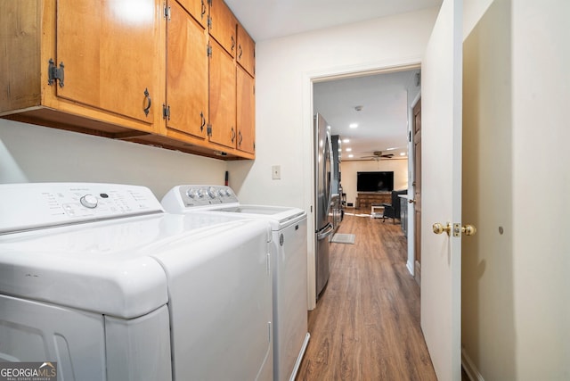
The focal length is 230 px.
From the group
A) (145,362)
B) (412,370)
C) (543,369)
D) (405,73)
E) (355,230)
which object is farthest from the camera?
(355,230)

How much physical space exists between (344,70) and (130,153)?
5.53 feet

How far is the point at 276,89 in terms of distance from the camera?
6.92ft

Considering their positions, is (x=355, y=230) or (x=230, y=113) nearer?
(x=230, y=113)

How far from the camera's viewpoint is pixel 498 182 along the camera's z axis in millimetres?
1069

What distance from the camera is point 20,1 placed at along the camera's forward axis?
758 mm

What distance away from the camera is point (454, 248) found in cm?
106

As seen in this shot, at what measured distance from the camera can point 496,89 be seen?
1.07 metres

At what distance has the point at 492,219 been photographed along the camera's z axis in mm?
1118

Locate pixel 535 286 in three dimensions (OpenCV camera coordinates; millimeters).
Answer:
(906, 348, 835)

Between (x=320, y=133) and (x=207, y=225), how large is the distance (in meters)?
1.71

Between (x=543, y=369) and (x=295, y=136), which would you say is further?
(x=295, y=136)

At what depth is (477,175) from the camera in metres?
1.25

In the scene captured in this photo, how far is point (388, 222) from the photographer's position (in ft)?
22.4

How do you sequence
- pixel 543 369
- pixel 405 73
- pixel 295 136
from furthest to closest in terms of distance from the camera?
pixel 405 73
pixel 295 136
pixel 543 369

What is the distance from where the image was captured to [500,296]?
3.44 feet

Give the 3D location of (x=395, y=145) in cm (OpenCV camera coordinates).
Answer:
(360, -145, 751)

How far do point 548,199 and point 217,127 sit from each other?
168 cm

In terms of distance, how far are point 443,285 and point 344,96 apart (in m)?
2.96

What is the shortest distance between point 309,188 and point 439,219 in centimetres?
103

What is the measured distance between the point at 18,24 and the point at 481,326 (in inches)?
92.5

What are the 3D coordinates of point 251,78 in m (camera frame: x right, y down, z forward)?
(-0.30, -1.02, 2.11)

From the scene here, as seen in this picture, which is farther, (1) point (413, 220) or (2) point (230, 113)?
(1) point (413, 220)
